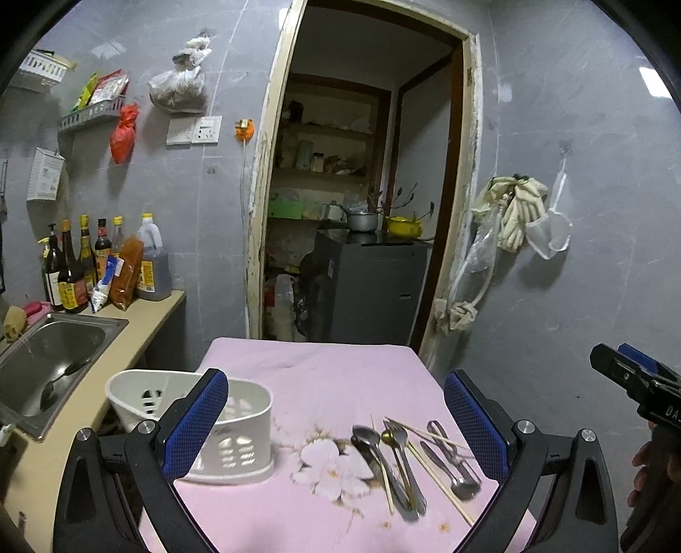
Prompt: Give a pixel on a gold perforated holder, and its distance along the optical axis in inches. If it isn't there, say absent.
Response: absent

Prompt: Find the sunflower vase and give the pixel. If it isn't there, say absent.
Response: absent

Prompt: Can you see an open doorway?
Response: Yes

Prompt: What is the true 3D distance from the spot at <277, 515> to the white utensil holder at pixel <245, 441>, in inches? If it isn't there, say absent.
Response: Around 4.1 in, point to point.

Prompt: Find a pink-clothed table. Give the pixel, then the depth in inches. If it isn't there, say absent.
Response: <315, 374>, 18.7 in

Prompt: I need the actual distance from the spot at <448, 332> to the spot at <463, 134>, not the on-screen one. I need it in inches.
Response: Straight line: 30.2 in.

